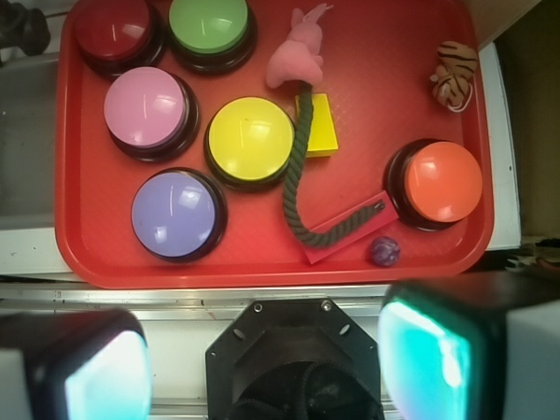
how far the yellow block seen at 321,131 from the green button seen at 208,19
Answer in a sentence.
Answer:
It comes to 5.6 in.
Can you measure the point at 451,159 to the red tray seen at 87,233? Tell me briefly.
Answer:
About 13.7 in apart.
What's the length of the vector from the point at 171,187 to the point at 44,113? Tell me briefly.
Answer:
Roughly 7.2 in.
